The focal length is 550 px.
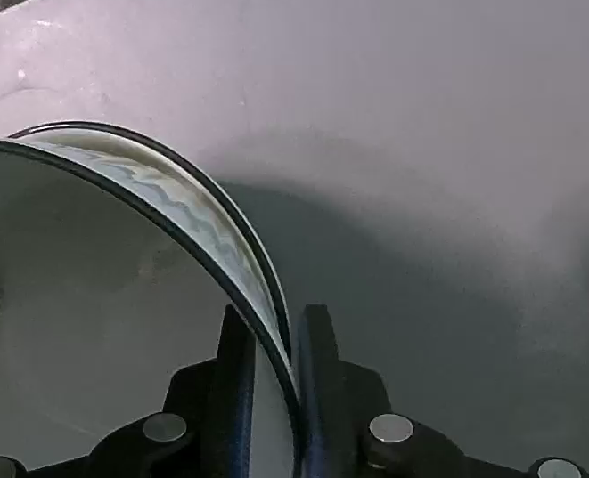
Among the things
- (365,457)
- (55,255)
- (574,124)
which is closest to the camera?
(365,457)

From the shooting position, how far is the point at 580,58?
16.4cm

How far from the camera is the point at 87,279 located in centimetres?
13.4

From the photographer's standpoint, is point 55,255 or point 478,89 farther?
point 478,89

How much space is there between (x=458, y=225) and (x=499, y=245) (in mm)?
16

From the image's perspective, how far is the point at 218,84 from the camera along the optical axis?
6.95 inches

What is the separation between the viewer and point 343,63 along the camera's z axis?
17.2 cm

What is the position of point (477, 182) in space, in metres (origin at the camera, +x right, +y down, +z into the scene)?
(0.060, -0.018, 0.173)

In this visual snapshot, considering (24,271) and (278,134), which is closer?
(24,271)

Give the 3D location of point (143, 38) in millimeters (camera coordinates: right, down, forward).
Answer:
(-53, -69, 177)

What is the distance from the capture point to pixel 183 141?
0.588 ft

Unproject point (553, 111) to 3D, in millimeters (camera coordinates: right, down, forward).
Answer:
(88, -41, 167)

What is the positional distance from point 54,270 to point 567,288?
0.529 feet

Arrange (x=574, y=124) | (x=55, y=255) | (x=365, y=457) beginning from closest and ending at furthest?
1. (x=365, y=457)
2. (x=55, y=255)
3. (x=574, y=124)

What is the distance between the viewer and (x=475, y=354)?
180 mm

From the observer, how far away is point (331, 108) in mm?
174

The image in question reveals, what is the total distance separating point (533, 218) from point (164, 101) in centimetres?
13.1

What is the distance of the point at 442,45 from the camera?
0.17 m

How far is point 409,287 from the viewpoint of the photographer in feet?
0.59

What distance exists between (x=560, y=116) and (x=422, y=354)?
93 millimetres

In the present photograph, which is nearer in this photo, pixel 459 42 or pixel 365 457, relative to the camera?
pixel 365 457

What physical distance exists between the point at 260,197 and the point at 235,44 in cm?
5.2

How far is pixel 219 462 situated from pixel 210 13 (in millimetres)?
149
